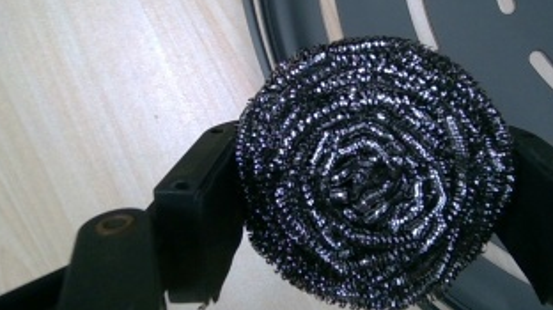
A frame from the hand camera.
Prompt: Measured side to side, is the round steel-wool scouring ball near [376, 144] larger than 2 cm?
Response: Yes

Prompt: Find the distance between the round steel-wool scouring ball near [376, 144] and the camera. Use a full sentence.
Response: The camera is separated from the round steel-wool scouring ball near [376, 144] by 7.4 cm.

